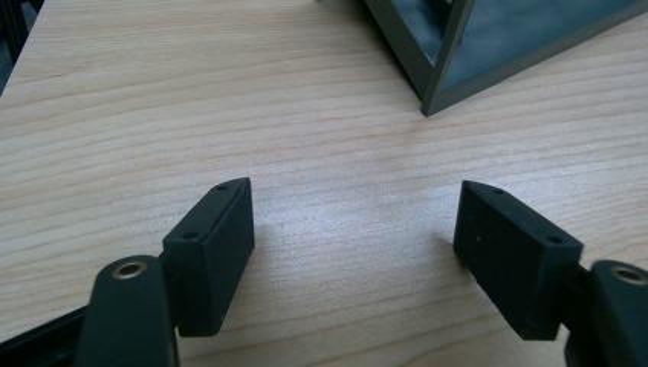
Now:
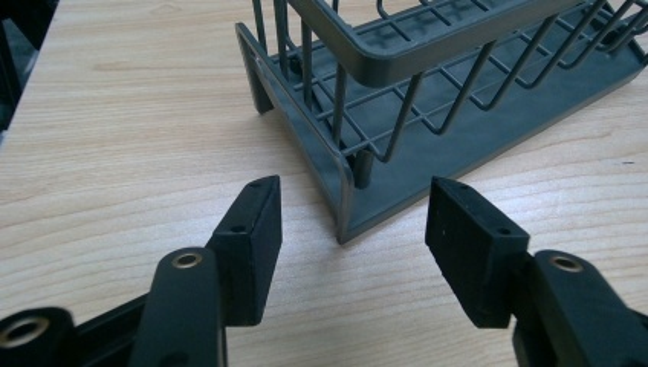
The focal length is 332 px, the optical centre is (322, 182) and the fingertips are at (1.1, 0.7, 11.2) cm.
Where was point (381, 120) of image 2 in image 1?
out of view
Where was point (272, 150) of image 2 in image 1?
[335, 31]
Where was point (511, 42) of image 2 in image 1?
out of view
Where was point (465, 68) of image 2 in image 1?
out of view
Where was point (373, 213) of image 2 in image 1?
[471, 73]
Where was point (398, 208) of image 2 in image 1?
[494, 74]
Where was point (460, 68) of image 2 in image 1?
out of view
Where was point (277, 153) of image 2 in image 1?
[341, 34]
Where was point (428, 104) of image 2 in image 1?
out of view
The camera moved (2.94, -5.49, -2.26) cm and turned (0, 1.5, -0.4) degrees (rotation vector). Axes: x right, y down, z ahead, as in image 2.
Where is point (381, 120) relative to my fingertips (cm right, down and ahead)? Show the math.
Same point in image 1: out of view, so can't triangulate
Estimated depth ≈ 15.4 cm
Right of the camera = (x - centre x) * depth / focal length = (381 - 322) * 15.4 / 332 = 2.7 cm
Down from the camera = (y - centre y) * depth / focal length = (120 - 182) * 15.4 / 332 = -2.9 cm
From the fingertips = (right, down, depth) - fingertips = (2.7, -2.9, 15.4) - (1.1, 0.7, 11.2) = (1.6, -3.6, 4.2) cm
Between the fingers? no
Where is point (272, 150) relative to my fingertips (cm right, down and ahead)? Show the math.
Same point in image 1: (335, 31)
Lens distortion: small
Corrected for the turn = (335, 31) rotated by (0, -1.5, 0.4) degrees = (327, 31)
Parallax in y = 31 - 150 = -119 px
Pixels from centre = 31 - 182 = -151 px
Depth = (focal length * move down - pixels from centre * move ahead) / parallax = (332 * (-5.49) - (-151) * (-2.26)) / (-119) = (-1822.68 - 341.26) / (-119) = -2163.94 / (-119) = 18.2 cm
Right of the camera = (x - centre x) * depth / focal length = (272 - 322) * 18.2 / 332 = -2.7 cm
Down from the camera = (y - centre y) * depth / focal length = (150 - 182) * 18.2 / 332 = -1.8 cm
From the fingertips = (right, down, depth) - fingertips = (-2.7, -1.8, 18.2) - (1.1, 0.7, 11.2) = (-3.8, -2.5, 7.0) cm
Between the fingers? no
